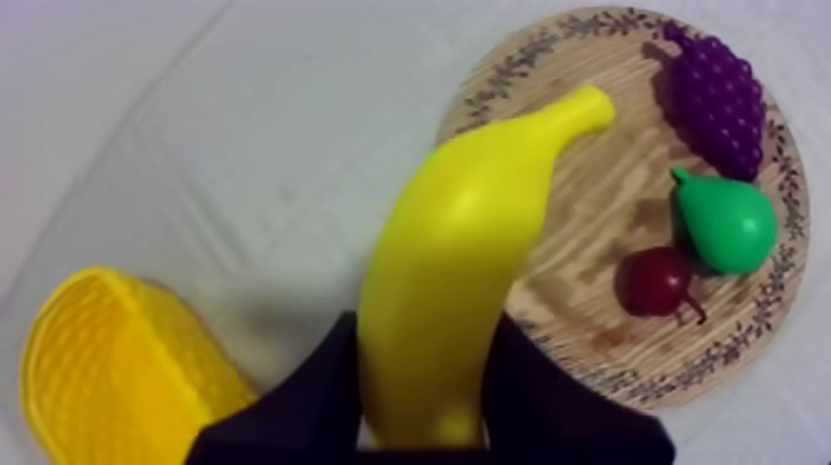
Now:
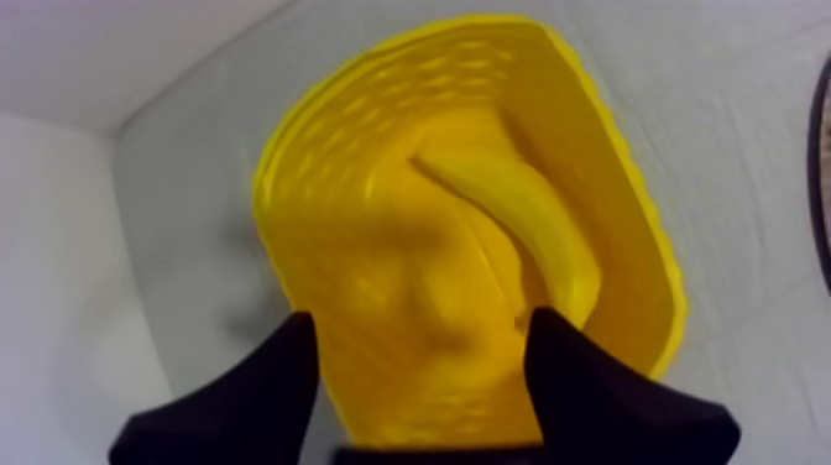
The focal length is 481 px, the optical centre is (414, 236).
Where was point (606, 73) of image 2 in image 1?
[229, 253]
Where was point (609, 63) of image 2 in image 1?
[230, 243]
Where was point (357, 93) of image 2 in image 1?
[50, 346]
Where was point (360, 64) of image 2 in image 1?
[33, 337]
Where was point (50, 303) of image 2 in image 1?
out of view
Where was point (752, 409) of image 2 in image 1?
out of view
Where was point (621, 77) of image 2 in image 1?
[241, 252]
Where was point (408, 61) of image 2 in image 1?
[63, 320]
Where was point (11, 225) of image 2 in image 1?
out of view
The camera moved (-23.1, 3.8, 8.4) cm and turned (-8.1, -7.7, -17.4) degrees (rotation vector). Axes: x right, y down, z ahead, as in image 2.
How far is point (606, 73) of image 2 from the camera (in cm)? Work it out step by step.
Match in image 1: (229, 253)
Lens distortion: too large to triangulate
Depth: about 31.0 cm
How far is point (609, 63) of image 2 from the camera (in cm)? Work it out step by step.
Match in image 1: (230, 243)
Lens distortion: too large to triangulate
Depth: about 31.0 cm
